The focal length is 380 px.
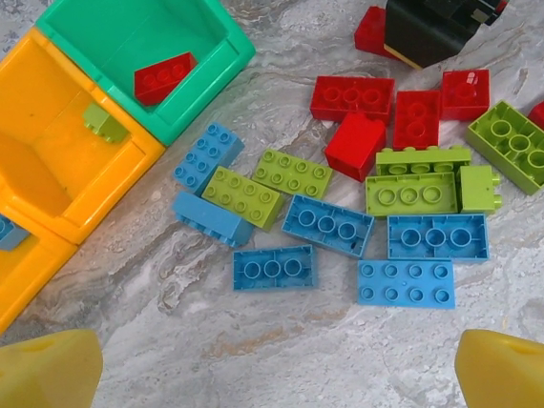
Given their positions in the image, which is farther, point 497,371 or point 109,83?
point 109,83

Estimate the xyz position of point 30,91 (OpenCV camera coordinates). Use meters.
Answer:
(-0.253, -0.117, 0.389)

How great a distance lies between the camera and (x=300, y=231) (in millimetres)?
294

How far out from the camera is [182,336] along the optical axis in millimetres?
312

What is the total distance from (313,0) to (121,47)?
219 mm

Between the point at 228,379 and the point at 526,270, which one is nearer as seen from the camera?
the point at 526,270

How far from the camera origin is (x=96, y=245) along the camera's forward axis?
0.365 meters

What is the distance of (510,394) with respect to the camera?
2.85 inches

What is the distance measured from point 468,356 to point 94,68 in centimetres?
34.0

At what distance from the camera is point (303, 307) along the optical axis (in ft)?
0.953

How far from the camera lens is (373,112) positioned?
0.293m

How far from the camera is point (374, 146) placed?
0.279m

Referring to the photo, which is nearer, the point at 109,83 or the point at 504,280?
the point at 504,280

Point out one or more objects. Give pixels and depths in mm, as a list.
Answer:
- blue brick [273,268]: 289 mm
- red brick [164,76]: 367 mm
- green bin [229,52]: 333 mm

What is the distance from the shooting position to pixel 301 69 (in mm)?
353

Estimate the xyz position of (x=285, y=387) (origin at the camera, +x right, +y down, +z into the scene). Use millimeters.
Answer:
(10, 138, 277)

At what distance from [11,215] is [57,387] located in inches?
11.44

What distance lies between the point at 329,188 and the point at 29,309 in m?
0.318
